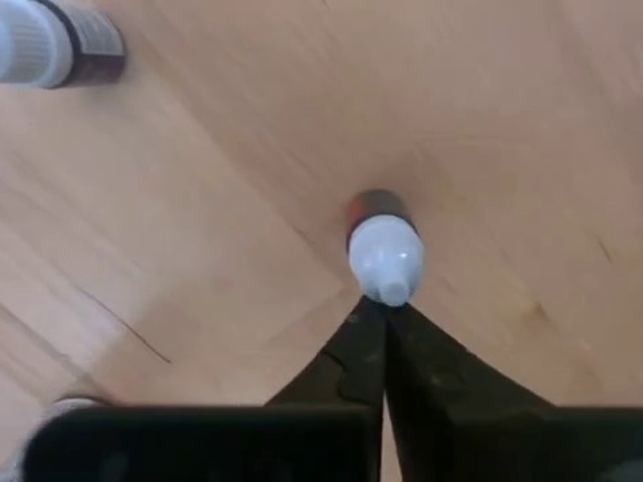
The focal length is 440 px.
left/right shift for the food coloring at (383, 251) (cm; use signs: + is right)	-0.3
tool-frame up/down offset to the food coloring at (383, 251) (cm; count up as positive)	+1.9
